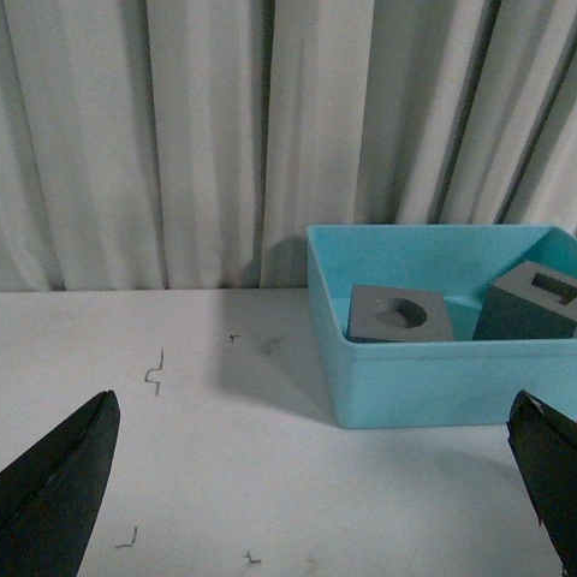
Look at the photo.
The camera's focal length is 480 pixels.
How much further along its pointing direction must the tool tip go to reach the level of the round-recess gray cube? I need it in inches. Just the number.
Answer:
12.4
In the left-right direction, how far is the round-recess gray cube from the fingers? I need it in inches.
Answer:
right: 5.0
